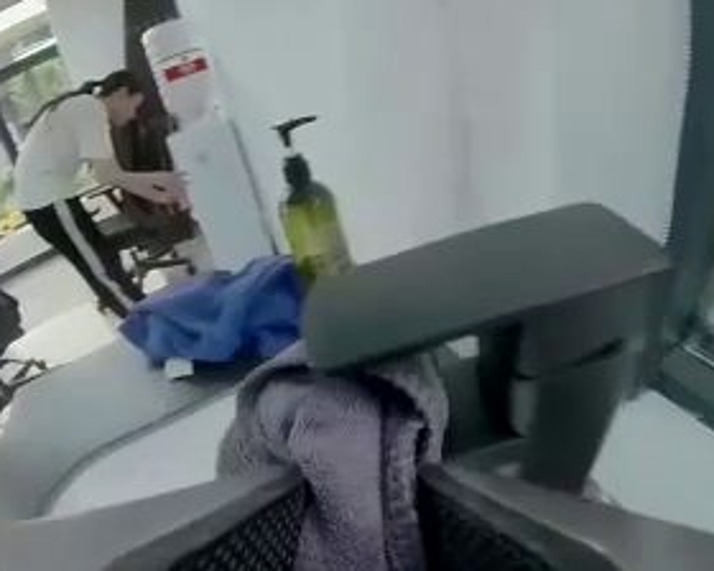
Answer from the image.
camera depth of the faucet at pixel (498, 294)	0.086 m
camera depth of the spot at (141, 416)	0.328 m
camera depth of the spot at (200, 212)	1.740 m
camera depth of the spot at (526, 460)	0.120 m
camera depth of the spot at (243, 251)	1.906 m
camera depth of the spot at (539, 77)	0.232 m
